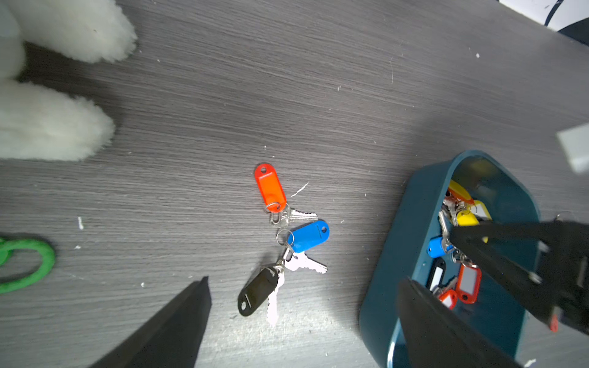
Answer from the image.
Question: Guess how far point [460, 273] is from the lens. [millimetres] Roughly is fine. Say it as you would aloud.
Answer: two hundred seventy-eight millimetres

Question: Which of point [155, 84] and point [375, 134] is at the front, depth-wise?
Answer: point [155, 84]

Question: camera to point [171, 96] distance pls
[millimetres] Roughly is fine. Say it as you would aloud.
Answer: one hundred ninety-two millimetres

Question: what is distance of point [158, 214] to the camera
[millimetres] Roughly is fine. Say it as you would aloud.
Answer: one hundred eighty-three millimetres

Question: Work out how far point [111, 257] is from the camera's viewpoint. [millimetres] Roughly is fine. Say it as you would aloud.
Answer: one hundred seventy-one millimetres

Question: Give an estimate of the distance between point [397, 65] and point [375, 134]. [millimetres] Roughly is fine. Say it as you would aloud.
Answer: ninety-nine millimetres

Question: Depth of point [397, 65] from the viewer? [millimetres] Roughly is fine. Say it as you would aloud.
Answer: two hundred seventy-seven millimetres

